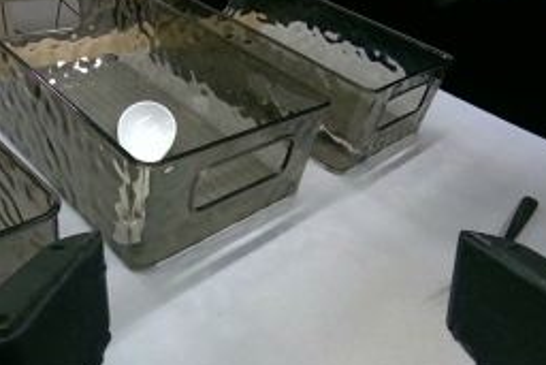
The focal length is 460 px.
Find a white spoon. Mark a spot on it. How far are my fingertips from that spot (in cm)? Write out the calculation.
Where the fingertips would meet: at (282, 254), depth ≈ 11.4 cm
White spoon: at (146, 129), depth ≈ 34.2 cm
Forward = object depth - fingertip depth = 34.2 - 11.4 = 22.8 cm
Right of the fingertips ≈ -8.1 cm
Down from the fingertips ≈ -7.8 cm
Total distance = √(forward² + right² + down²) = √(22.8² + (-8.1)² + (-7.8)²) = 25.4 cm
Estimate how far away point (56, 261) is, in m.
0.08
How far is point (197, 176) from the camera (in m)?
0.24
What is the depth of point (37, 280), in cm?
7.6
